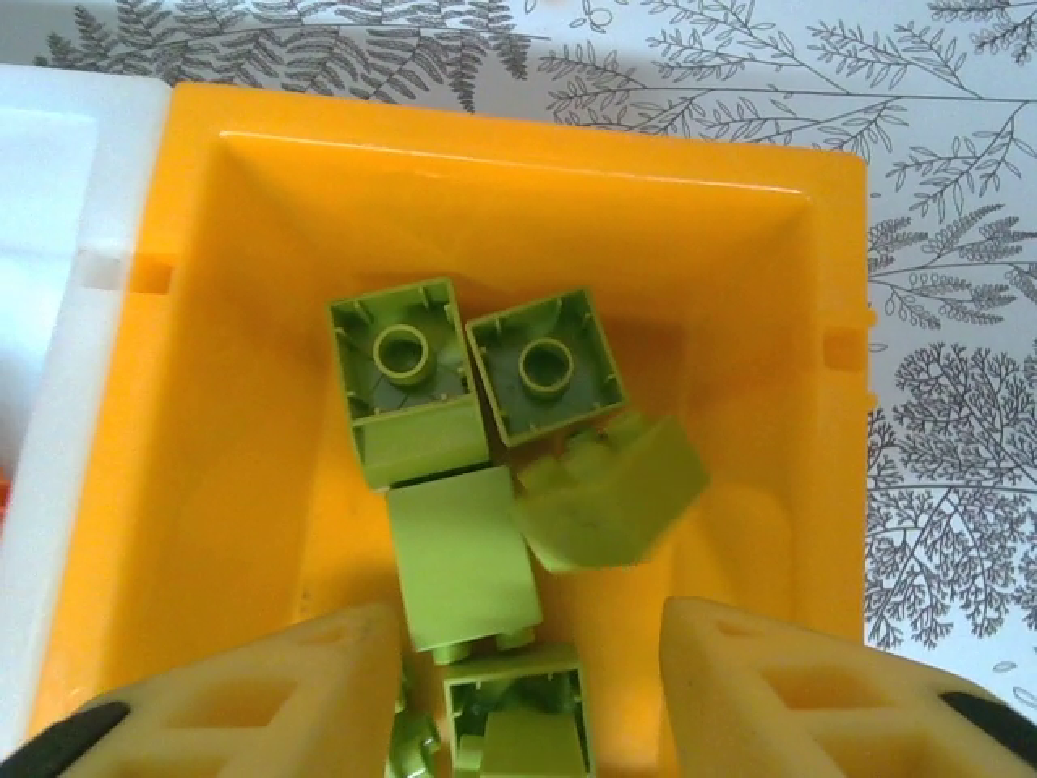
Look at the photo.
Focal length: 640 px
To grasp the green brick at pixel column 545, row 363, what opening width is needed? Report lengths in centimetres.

Probably around 3.1 cm.

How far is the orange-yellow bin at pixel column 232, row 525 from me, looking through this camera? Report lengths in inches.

Somewhere near 4.9 in.

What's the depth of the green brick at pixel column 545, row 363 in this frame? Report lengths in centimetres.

Close to 15.5 cm.

